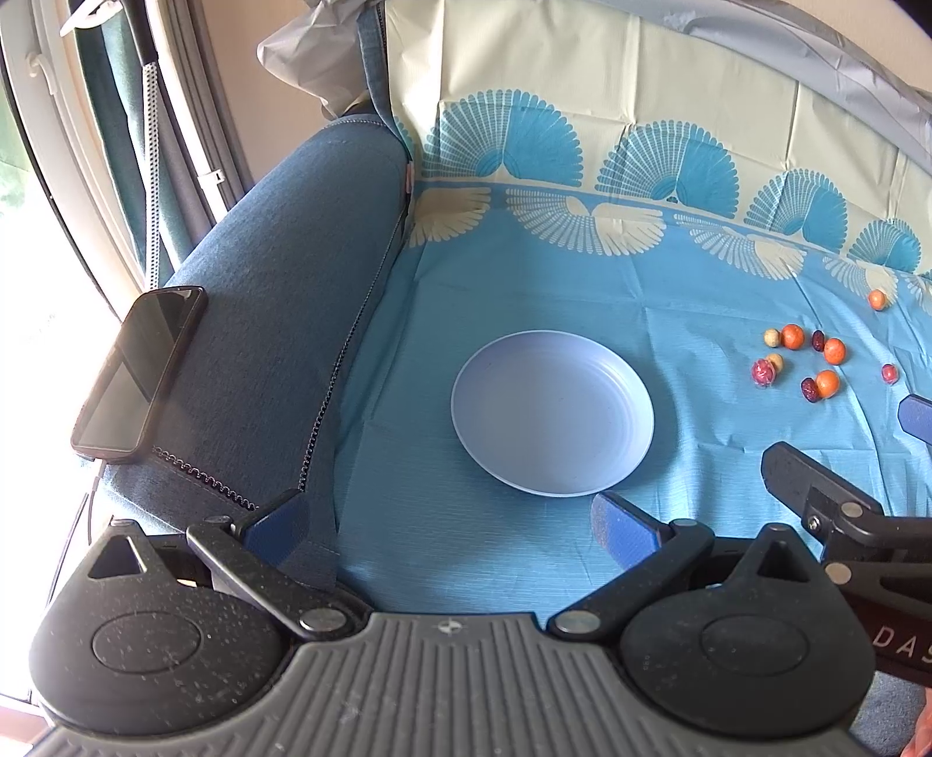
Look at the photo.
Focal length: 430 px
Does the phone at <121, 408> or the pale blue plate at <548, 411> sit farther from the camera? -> pale blue plate
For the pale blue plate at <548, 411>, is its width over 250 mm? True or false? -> False
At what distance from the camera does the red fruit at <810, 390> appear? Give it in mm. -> 398
